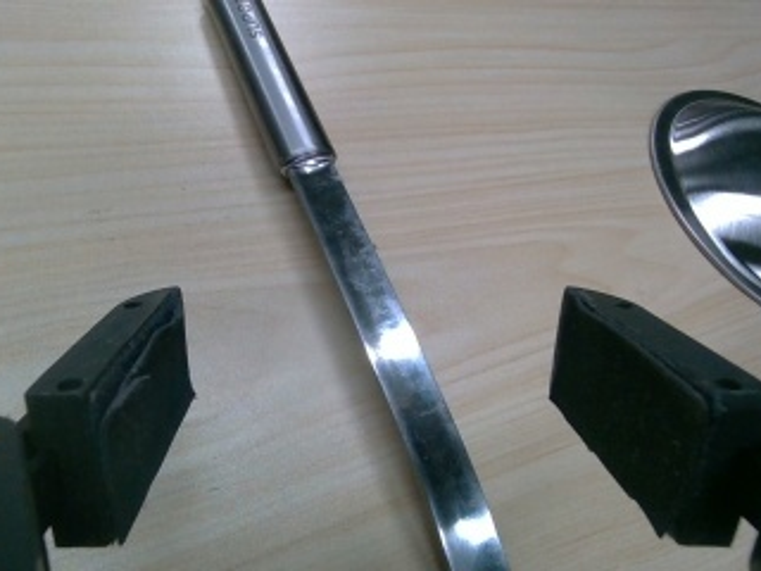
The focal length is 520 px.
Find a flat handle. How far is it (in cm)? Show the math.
Pixel: (376, 322)
Opposite edges: (340, 293), (386, 273)
Span in the image = √((386 - 340)² + (293 - 273)²) = 50 px
True span ≈ 1.7 cm
Distance from the camera = focal length × true span / span in the image = 520 × 1.7 / 50 = 17.7 cm
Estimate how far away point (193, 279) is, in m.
0.162
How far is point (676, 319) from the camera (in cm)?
20.4
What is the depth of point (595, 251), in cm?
21.0
